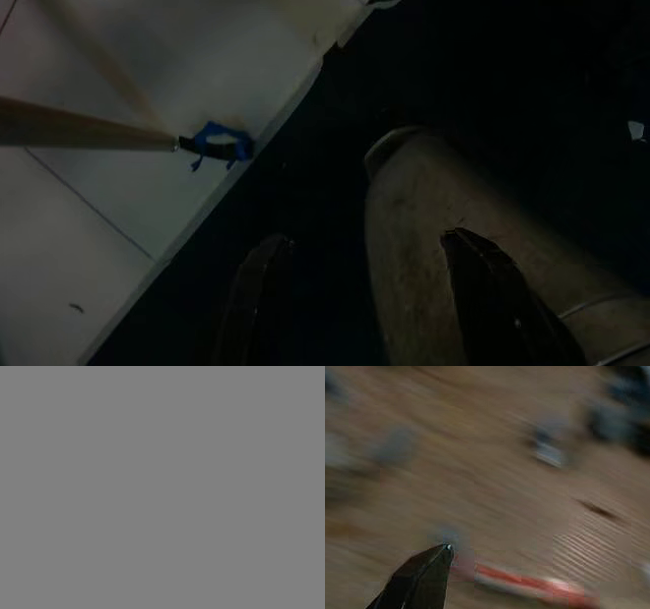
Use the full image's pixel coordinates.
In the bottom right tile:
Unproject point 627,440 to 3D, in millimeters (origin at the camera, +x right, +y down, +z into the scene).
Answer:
(95, -32, 262)

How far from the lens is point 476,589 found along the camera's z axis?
15.3cm

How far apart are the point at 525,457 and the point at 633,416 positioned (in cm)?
10.6

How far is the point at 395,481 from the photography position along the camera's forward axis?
0.192 meters

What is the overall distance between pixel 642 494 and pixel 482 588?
0.121m

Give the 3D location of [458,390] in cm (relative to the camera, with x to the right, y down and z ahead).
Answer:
(-1.8, -6.3, 26.4)

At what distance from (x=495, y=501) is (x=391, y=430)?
71 mm

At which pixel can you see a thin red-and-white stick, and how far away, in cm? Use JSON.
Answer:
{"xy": [547, 590], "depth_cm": 15.9}

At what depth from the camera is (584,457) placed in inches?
9.45

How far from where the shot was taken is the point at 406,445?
214 millimetres

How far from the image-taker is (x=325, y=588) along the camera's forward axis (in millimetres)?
142

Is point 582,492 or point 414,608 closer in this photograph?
point 414,608

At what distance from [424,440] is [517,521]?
0.234 feet

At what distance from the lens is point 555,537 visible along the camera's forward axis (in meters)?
0.184

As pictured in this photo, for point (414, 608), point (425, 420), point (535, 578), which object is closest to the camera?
point (414, 608)

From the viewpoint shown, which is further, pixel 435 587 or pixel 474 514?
pixel 474 514

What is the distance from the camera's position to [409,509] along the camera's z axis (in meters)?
0.180

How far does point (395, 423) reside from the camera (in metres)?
0.227
